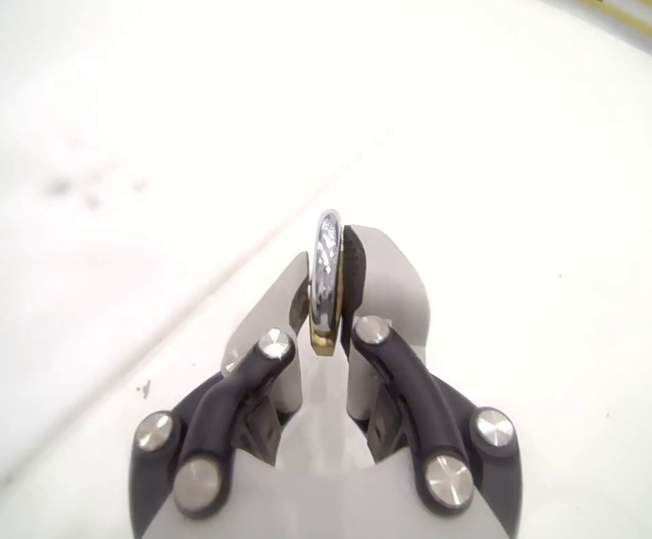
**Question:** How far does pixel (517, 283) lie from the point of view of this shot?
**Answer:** roughly 17.7 cm

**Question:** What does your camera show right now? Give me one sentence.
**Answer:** My two-fingered gripper is holding a small, shiny silver and gold-coloured metal object above a white surface.

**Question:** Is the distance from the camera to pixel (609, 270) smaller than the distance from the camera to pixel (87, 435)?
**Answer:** no

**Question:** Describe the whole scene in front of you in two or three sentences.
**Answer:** My gripper, with grey fingers and black linkages, reaches in from the bottom of the view and has a shiny silver and gold-coloured object between its fingertips. Below is a bright white surface with a faint line running diagonally and a few dark smudges on the left. A bit of something yellow shows in the top right corner.

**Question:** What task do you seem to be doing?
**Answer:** Gripping a small shiny metal object

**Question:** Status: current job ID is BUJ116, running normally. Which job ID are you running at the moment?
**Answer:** I'm running job ID BUJ116.

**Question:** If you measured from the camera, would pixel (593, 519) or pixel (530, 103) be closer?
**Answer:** pixel (593, 519)

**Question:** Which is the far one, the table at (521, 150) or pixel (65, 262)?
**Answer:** the table at (521, 150)

